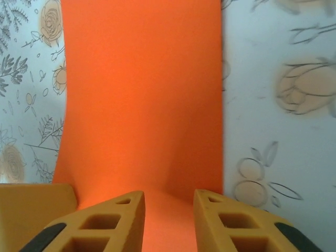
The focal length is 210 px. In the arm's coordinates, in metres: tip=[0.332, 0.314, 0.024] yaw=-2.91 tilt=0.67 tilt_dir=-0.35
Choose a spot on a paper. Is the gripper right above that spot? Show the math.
Paper: pixel (142, 94)
Going straight down, the gripper lands at: (178, 194)
Error right in the picture ~ -0.021 m
Error up in the picture ~ 0.048 m
Picture right, in the arm's axes = (cos(yaw), sin(yaw)) = (cos(-2.91), sin(-2.91)) = (-0.973, -0.230)
Picture up, in the arm's axes = (-sin(yaw), cos(yaw)) = (0.230, -0.973)
Move = error right * picture right + error up * picture up = -0.021 * (-0.973, -0.230) + 0.048 * (0.230, -0.973) = (0.031, -0.042) m
Target = tip + move = (0.332, 0.314) + (0.031, -0.042) = (0.363, 0.272) m
Distance to move = sqrt(0.031**2 + (-0.042)**2) = 0.052 m
Lined up (within 0.02 m)? 0.052 >= 0.02, so no
